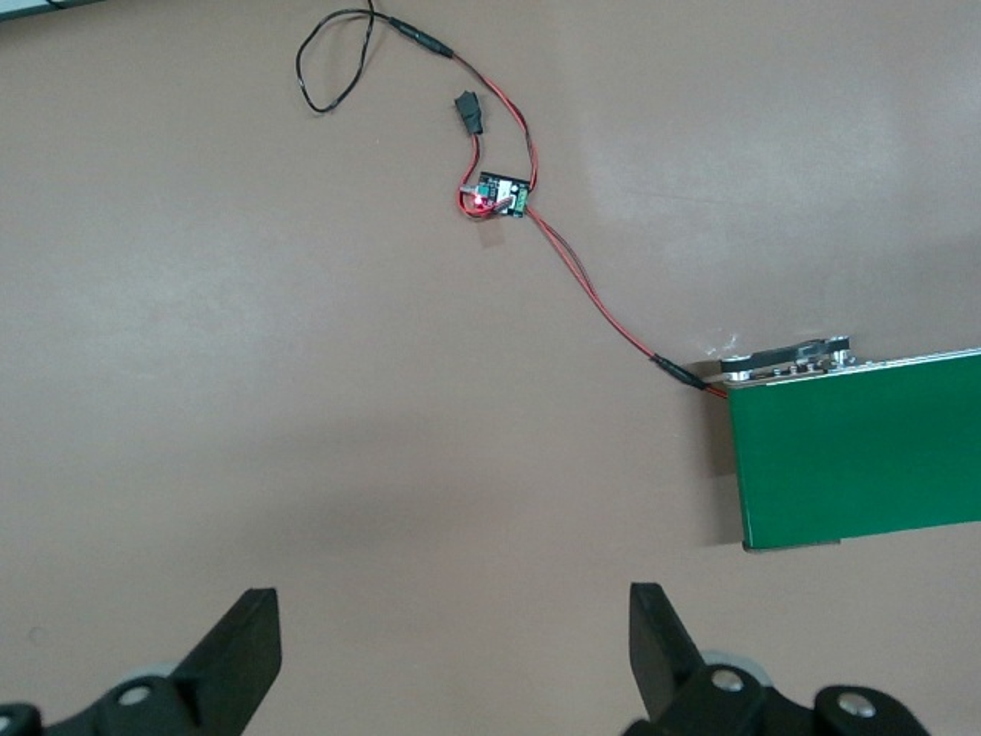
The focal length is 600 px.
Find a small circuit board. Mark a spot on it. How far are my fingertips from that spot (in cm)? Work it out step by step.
Where the fingertips would meet: pixel (458, 599), depth ~ 16.4 cm
Small circuit board: pixel (495, 187), depth ~ 56.7 cm
Forward = object depth - fingertip depth = 56.7 - 16.4 = 40.3 cm
Right of the fingertips ~ 1.1 cm
Down from the fingertips ~ -24.1 cm
Straight-line distance = sqrt(forward**2 + right**2 + down**2) = sqrt(40.3**2 + 1.1**2 + (-24.1)**2) = 47.0 cm
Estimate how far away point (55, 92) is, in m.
0.60
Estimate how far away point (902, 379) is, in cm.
50.4
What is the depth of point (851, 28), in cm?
53.6
